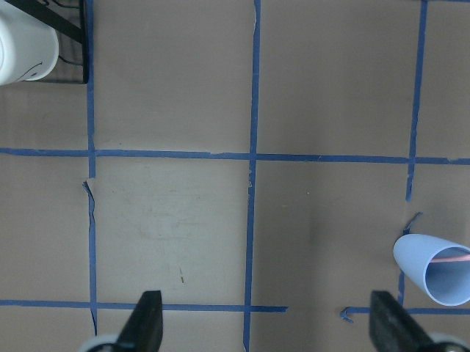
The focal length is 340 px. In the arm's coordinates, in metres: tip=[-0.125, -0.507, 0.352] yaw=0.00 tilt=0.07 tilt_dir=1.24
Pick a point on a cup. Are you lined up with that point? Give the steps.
Cup: pixel (435, 269)
Going straight down, the gripper lands at: (242, 203)
Gap right in the picture ≈ 0.279 m
Gap up in the picture ≈ -0.102 m
Picture right, in the arm's axes = (cos(yaw), sin(yaw)) = (cos(0.00), sin(0.00)) = (1.000, 0.000)
Picture up, in the arm's axes = (-sin(yaw), cos(yaw)) = (0.000, 1.000)
Move = gap right * picture right + gap up * picture up = 0.279 * (1.000, 0.000) + (-0.102) * (0.000, 1.000) = (0.279, -0.102) m
Goal = tip + move = (-0.125, -0.507) + (0.279, -0.102) = (0.154, -0.609) m
Distance to move = sqrt(0.279^2 + (-0.102)^2) = 0.297 m
Lined up (within 0.02 m)? 0.297 >= 0.02, so no
